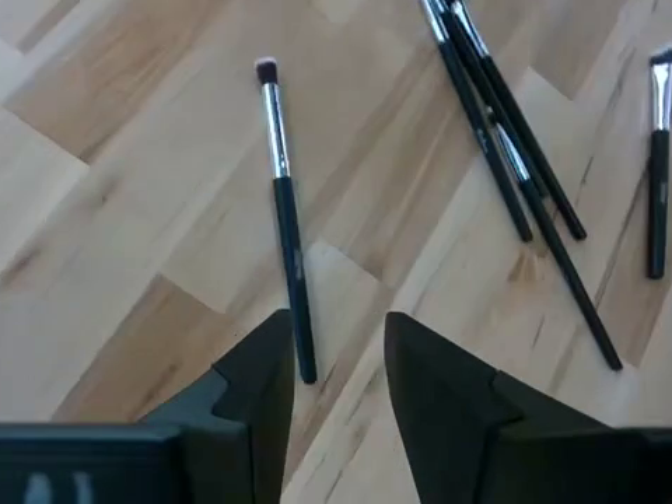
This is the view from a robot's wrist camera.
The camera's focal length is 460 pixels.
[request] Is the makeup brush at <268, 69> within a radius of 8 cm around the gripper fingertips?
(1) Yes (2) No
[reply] (2) No
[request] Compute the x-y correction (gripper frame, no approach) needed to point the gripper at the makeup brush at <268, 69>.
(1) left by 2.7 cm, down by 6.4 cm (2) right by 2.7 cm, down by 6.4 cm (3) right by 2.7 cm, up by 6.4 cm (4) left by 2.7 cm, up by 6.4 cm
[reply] (4) left by 2.7 cm, up by 6.4 cm
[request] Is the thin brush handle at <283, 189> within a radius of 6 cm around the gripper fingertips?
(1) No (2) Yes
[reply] (1) No
